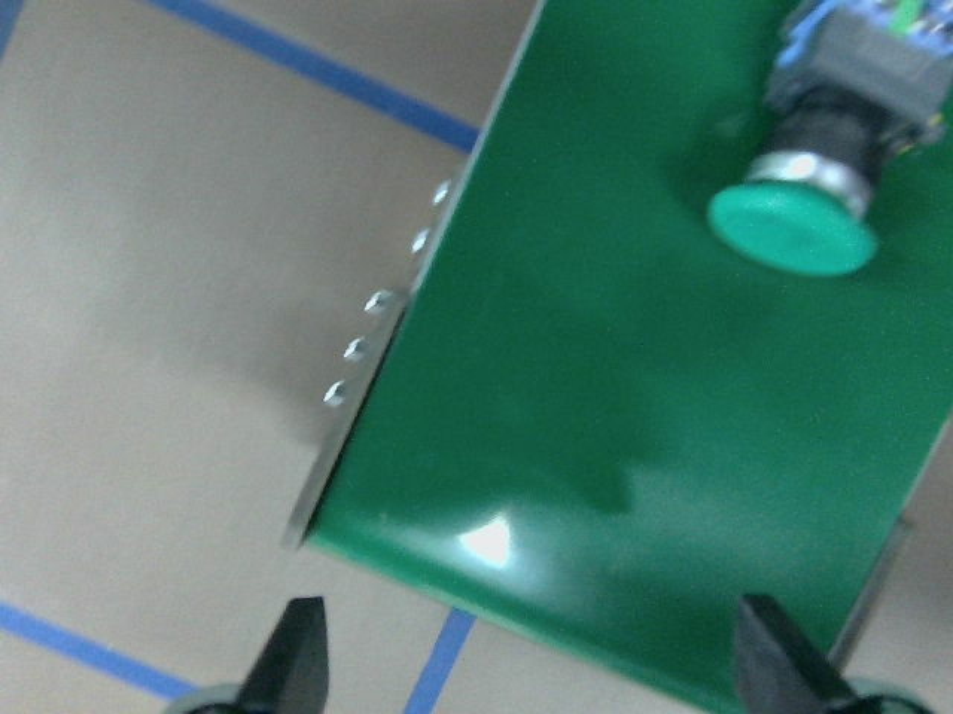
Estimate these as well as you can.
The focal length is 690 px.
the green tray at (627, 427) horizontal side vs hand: right
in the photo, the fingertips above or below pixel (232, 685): above
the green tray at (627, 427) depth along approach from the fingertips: 30 millimetres
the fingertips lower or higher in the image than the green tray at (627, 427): lower
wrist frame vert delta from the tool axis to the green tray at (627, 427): up: 36 millimetres
